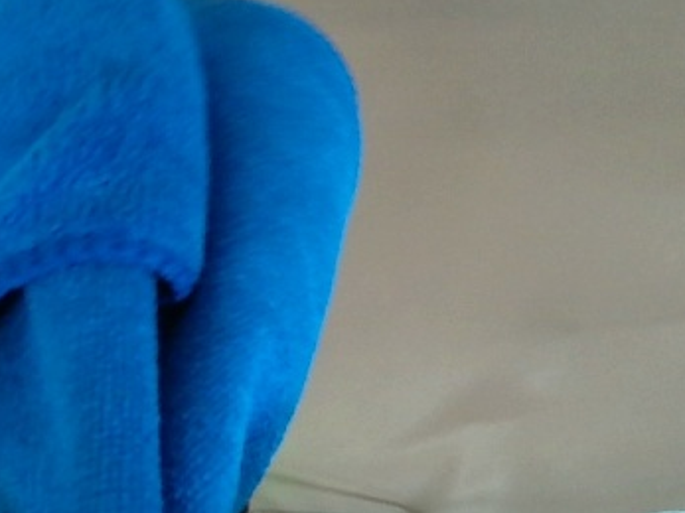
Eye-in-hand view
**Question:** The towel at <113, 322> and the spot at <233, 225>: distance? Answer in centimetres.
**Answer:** Looks like 3.1 centimeters.

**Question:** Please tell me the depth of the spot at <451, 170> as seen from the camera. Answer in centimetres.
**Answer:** About 62.9 centimeters.

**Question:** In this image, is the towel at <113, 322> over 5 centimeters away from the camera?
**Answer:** yes

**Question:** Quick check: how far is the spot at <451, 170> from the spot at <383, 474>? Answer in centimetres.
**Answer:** Approximately 36.8 centimeters.

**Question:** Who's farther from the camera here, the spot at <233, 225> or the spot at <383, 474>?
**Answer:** The more distant is the spot at <383, 474>.

